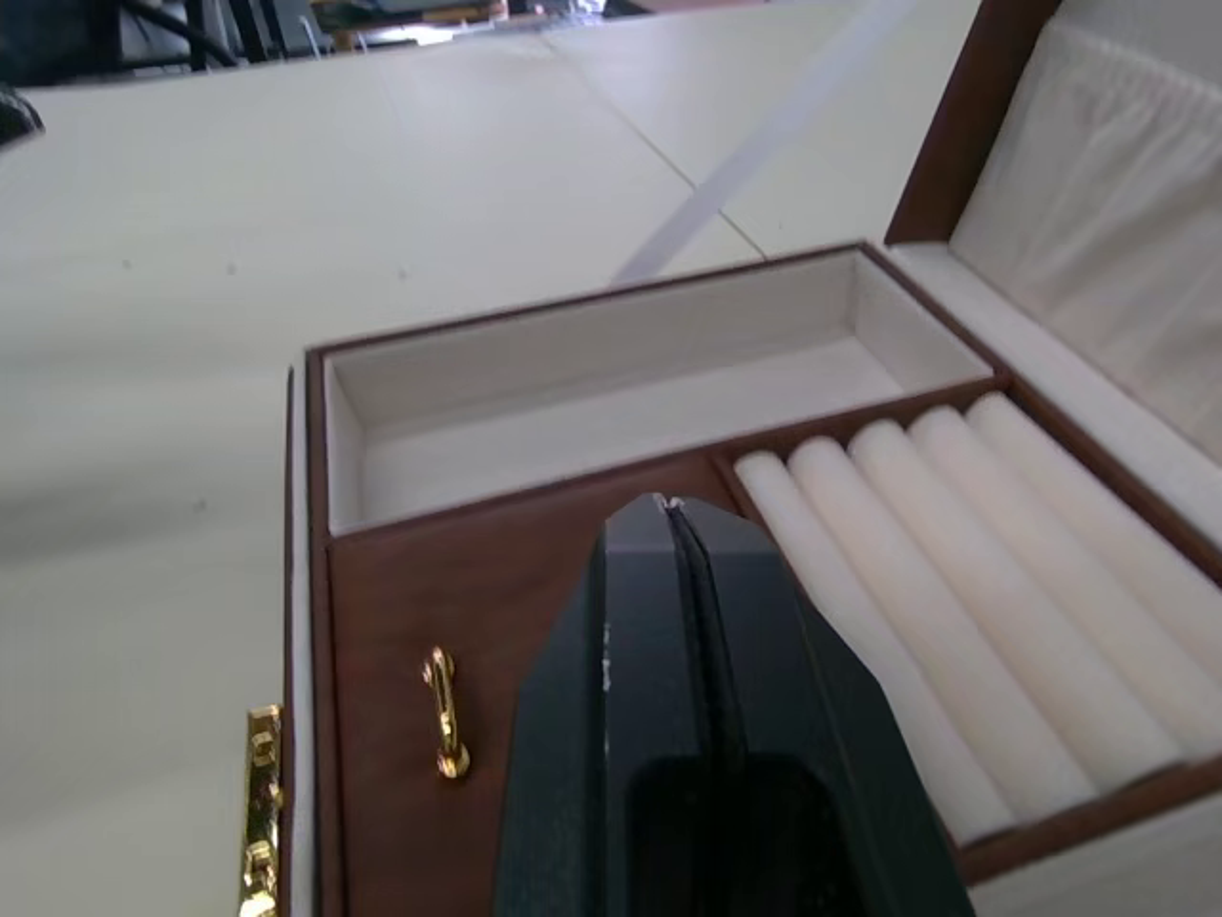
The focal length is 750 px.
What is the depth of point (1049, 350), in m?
0.18
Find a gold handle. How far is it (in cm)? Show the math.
Pixel: (440, 667)
Edge pixels: (434, 648), (456, 778)
Span in pixels = sqrt((456 - 434)^2 + (778 - 648)^2) = 132 px
Physical span ≈ 2.0 cm
Depth = focal length * physical span / span in pixels = 750 * 2.0 / 132 = 11.4 cm
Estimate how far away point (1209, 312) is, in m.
0.15
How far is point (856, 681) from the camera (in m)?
0.07
